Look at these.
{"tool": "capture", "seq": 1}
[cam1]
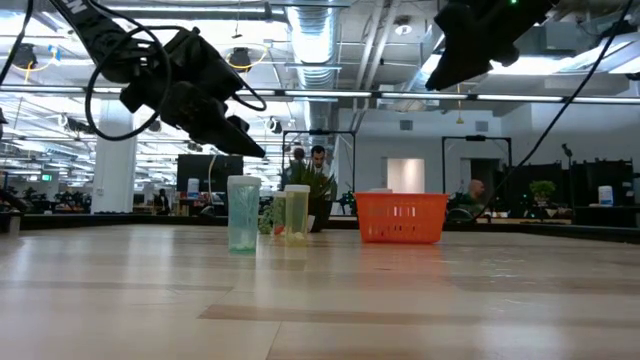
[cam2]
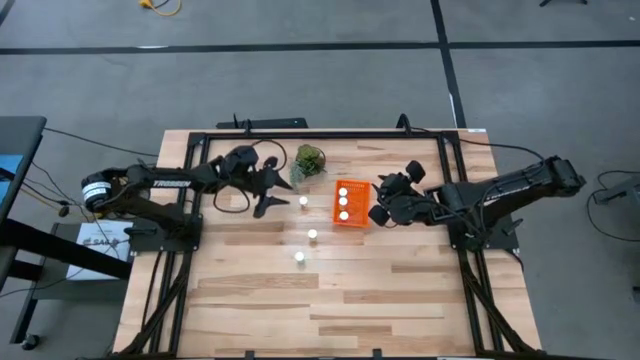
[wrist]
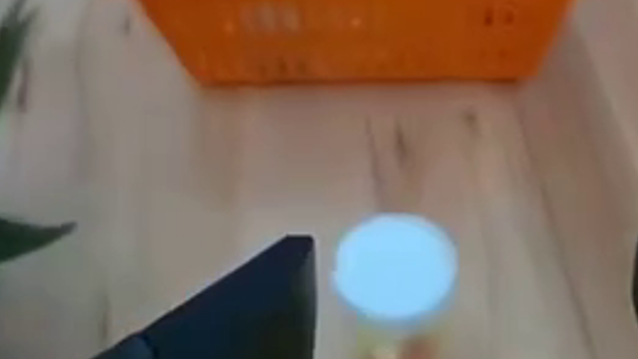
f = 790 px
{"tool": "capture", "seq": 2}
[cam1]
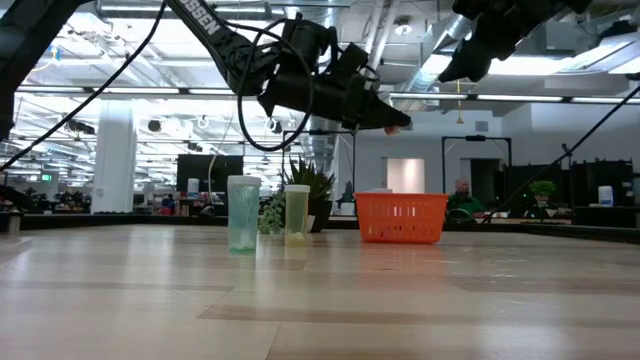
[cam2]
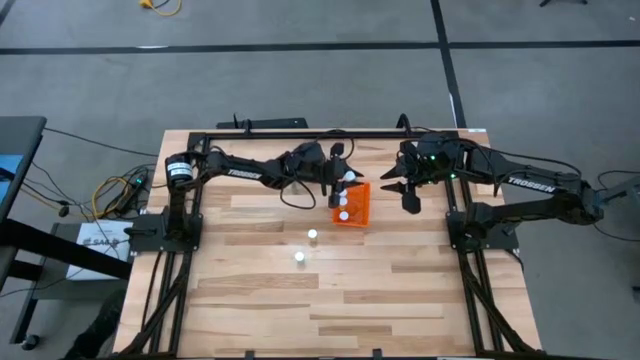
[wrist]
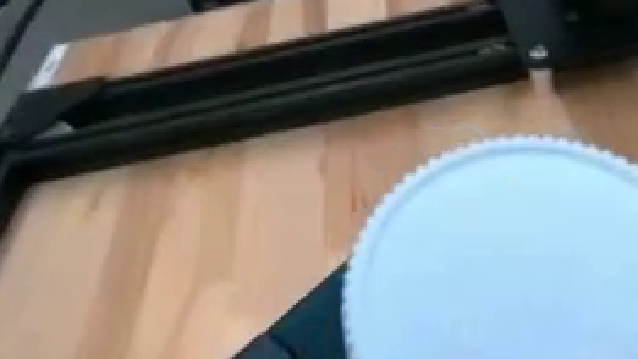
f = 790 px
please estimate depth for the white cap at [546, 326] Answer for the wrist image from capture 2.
0.049m.

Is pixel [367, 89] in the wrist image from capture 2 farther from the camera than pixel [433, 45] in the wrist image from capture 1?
Yes.

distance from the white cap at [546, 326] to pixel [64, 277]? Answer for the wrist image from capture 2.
0.394m.

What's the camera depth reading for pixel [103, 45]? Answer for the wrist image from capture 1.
0.314m.

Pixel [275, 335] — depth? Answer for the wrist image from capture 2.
0.077m.

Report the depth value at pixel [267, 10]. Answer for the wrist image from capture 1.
0.253m.

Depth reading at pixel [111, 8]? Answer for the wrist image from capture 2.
2.923m.

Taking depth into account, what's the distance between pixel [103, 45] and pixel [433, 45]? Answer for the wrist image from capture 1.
0.131m.

